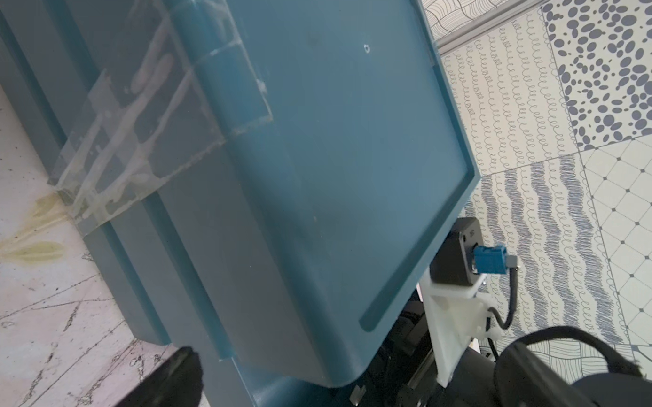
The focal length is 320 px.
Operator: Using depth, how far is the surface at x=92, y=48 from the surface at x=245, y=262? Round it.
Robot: 0.10 m
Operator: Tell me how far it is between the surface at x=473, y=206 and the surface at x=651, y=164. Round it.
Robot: 0.34 m
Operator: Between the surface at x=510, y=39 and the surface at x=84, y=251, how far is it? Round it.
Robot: 0.85 m
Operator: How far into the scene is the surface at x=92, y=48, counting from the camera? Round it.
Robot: 0.13 m
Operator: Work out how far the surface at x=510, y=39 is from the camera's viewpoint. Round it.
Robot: 0.69 m
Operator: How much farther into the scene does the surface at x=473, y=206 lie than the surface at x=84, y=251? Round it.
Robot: 0.52 m
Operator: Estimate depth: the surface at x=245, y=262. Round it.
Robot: 0.11 m
